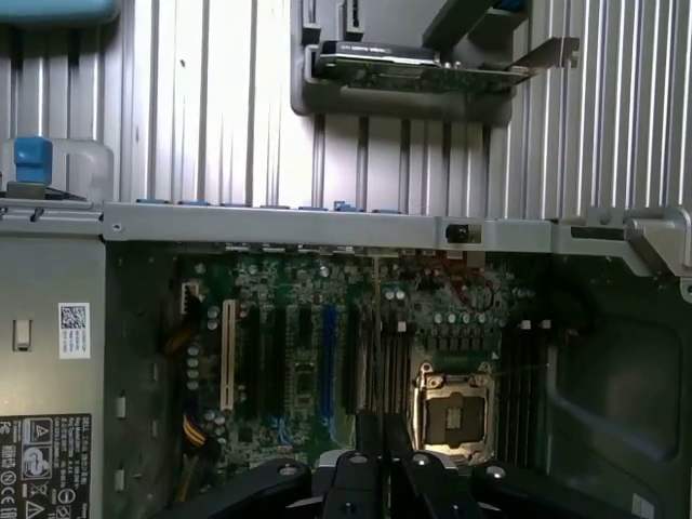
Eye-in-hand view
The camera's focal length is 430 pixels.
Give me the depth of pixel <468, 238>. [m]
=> 0.221
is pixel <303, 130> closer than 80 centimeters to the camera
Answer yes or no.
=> Yes.
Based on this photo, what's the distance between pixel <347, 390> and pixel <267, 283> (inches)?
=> 4.5
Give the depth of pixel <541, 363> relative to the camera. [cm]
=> 39.5
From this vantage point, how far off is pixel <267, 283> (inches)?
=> 13.8
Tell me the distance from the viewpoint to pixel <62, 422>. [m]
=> 0.191
